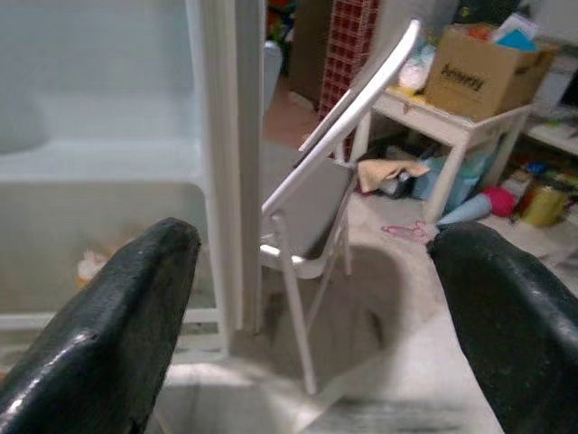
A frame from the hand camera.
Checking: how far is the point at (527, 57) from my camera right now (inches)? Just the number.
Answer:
45.6
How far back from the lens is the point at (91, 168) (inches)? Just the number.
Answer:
15.1
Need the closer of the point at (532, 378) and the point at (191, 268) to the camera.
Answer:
point at (532, 378)
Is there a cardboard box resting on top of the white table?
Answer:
Yes, there is.
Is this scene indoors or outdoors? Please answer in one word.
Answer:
Indoors
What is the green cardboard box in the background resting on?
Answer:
The cardboard box is brown rather than green, and it rests on a white table.
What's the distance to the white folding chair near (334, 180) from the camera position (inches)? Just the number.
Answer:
32.4
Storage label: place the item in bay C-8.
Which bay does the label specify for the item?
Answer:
Bay C-8
